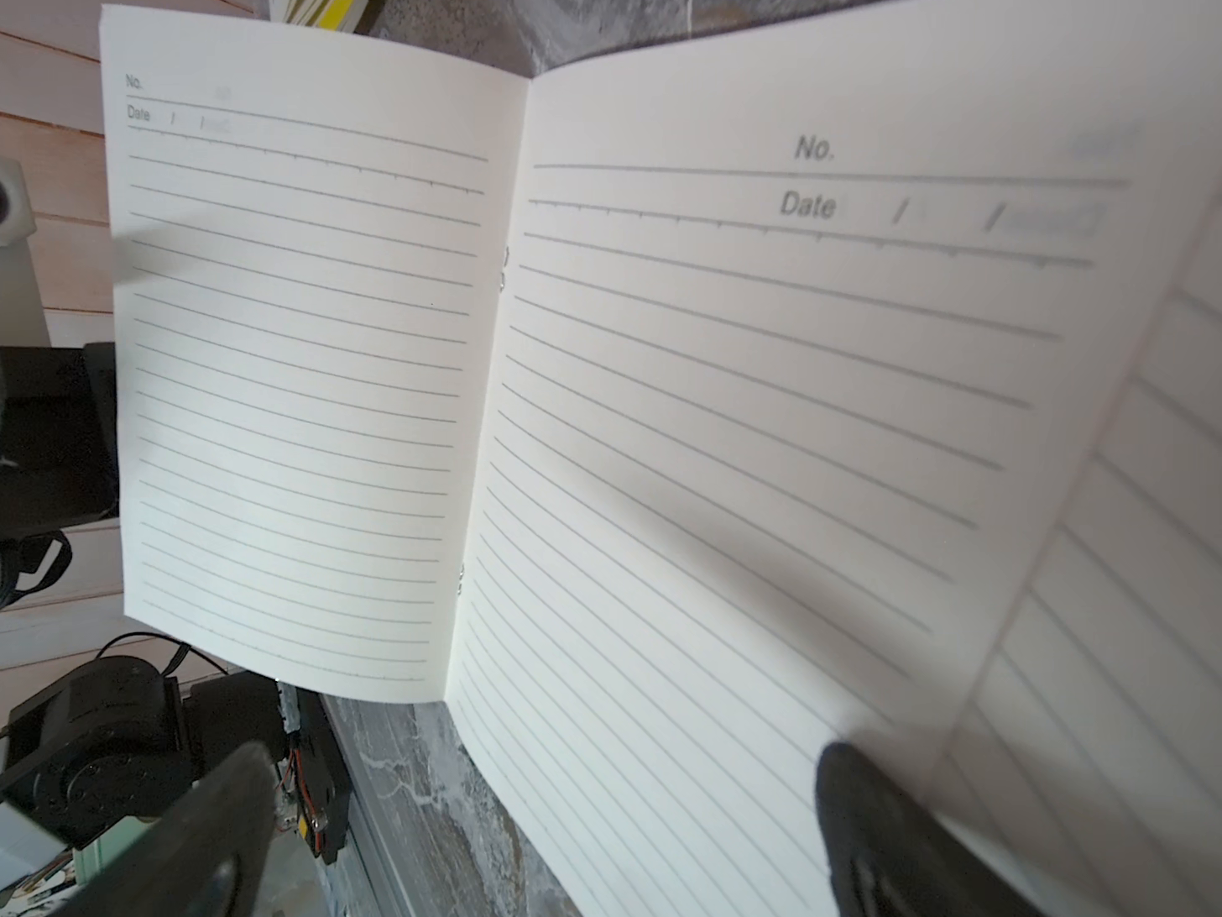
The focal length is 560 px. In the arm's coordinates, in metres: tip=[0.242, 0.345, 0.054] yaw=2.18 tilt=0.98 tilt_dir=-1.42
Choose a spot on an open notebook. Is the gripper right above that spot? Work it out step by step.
Open notebook: at (735, 398)
Spot straight below the gripper: (707, 703)
Offset right in the picture ~ 0.004 m
Offset up in the picture ~ 0.060 m
Picture right, in the arm's axes = (cos(yaw), sin(yaw)) = (cos(2.18), sin(2.18)) = (-0.572, 0.820)
Picture up, in the arm's axes = (-sin(yaw), cos(yaw)) = (-0.820, -0.572)
Move = offset right * picture right + offset up * picture up = 0.004 * (-0.572, 0.820) + 0.060 * (-0.820, -0.572) = (-0.051, -0.031) m
Target = tip + move = (0.242, 0.345) + (-0.051, -0.031) = (0.191, 0.314) m
Length of the move = sqrt((-0.051)**2 + (-0.031)**2) = 0.060 m
Lined up (within 0.02 m)? 0.060 >= 0.02, so no
